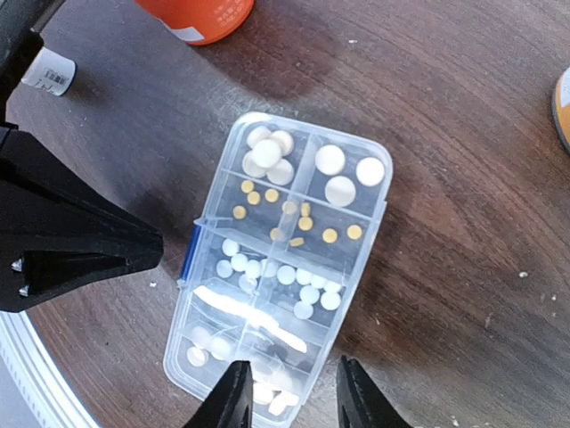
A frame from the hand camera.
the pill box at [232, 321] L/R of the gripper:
left
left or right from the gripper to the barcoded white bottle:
left
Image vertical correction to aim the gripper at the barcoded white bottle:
up
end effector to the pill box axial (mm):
35
